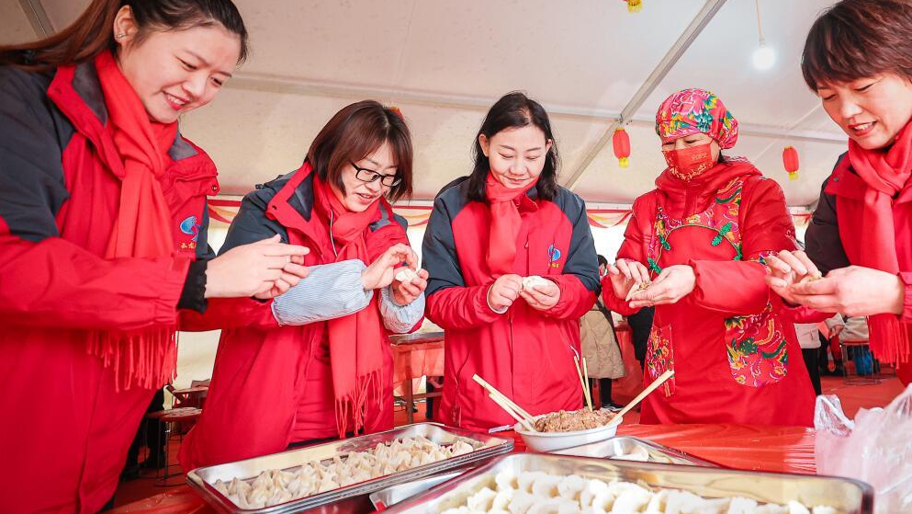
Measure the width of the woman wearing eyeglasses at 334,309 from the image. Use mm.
Around 437mm

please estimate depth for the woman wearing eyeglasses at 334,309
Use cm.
Around 138.5cm

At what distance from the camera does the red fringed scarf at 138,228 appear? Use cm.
Around 99.5cm

